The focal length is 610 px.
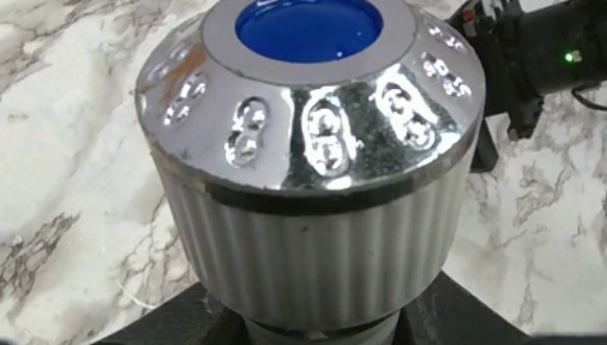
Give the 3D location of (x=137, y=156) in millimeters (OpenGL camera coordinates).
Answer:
(-116, 12, -445)

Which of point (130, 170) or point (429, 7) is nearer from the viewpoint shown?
point (130, 170)

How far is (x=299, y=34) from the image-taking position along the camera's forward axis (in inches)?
3.05

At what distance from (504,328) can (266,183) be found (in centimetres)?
4.2

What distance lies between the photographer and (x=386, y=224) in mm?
67

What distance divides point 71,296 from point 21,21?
212 millimetres

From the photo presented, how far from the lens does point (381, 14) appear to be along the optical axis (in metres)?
0.076

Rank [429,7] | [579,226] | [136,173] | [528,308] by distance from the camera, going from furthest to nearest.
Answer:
[429,7]
[579,226]
[528,308]
[136,173]

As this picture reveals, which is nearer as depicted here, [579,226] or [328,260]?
[328,260]

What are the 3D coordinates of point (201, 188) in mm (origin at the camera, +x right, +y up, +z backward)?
(-11, -2, -67)

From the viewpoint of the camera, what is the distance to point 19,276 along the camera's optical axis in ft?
1.278

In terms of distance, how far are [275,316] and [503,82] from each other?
33.9cm

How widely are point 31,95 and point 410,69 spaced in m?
0.427

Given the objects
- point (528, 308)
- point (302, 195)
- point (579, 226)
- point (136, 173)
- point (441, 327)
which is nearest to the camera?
point (302, 195)

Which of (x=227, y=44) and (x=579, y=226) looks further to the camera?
(x=579, y=226)

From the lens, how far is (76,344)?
0.381 m

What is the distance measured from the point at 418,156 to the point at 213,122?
2.2cm

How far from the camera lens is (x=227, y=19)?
0.251 feet

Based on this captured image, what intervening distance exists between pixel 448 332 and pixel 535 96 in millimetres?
345

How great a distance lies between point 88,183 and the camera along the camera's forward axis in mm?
427

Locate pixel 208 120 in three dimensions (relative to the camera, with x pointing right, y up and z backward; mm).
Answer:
(-10, 6, -67)

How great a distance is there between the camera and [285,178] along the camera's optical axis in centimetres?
6.3

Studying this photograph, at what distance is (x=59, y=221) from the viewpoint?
1.347 ft
